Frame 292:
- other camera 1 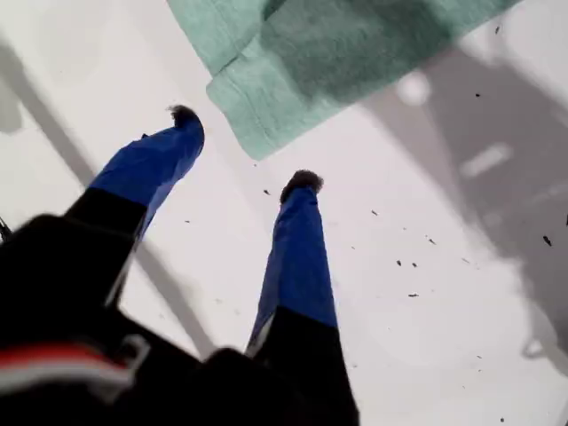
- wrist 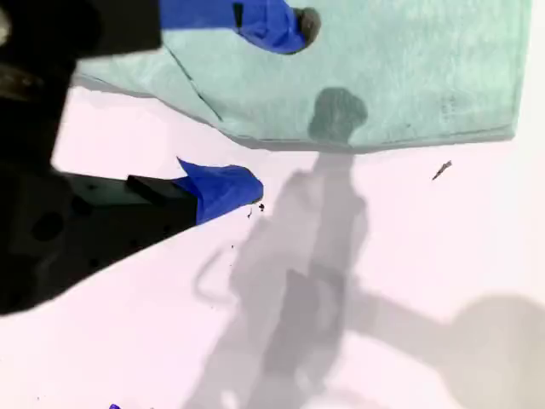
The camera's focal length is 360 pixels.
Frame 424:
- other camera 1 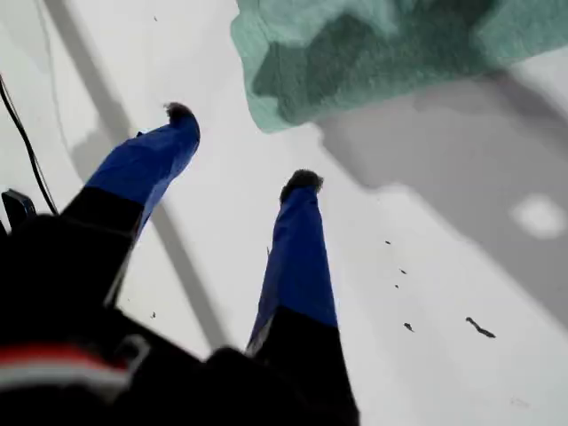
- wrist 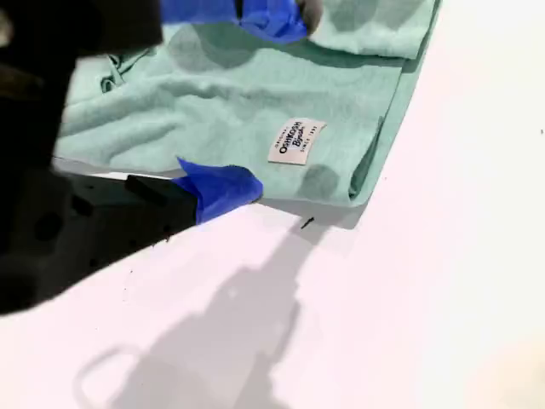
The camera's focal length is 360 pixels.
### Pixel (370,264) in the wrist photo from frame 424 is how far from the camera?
14.9 cm

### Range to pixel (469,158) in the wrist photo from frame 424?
15.1 cm

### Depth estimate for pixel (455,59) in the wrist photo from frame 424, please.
16.6 cm

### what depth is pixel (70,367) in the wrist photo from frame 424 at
16.9 cm

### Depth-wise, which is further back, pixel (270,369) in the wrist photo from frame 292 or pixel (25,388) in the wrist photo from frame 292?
pixel (25,388) in the wrist photo from frame 292

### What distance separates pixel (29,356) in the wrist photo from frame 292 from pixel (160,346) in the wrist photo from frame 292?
13.6 cm

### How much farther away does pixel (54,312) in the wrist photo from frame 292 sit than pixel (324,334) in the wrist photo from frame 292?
10.5 cm

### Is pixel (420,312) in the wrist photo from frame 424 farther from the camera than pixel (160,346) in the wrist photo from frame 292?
no

